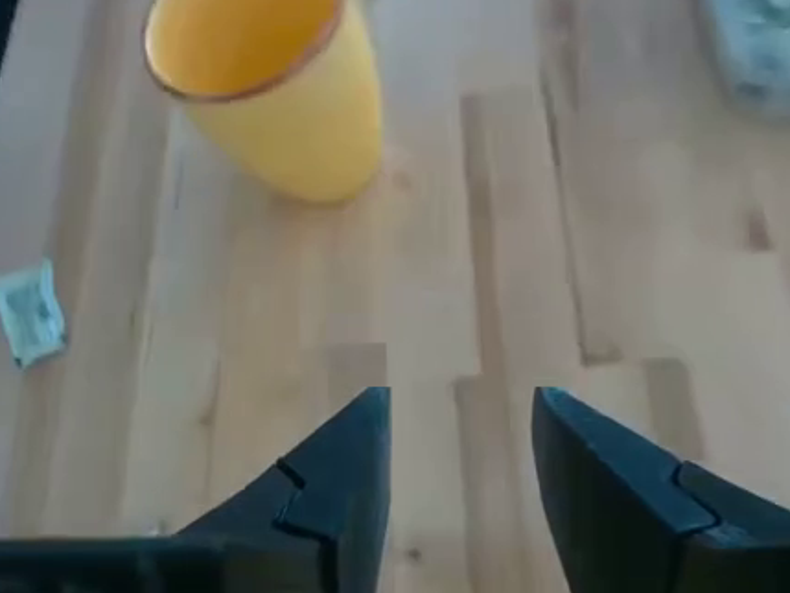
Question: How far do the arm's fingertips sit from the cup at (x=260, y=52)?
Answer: around 0.224 m

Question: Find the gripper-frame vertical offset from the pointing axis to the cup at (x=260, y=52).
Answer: 0.073 m up

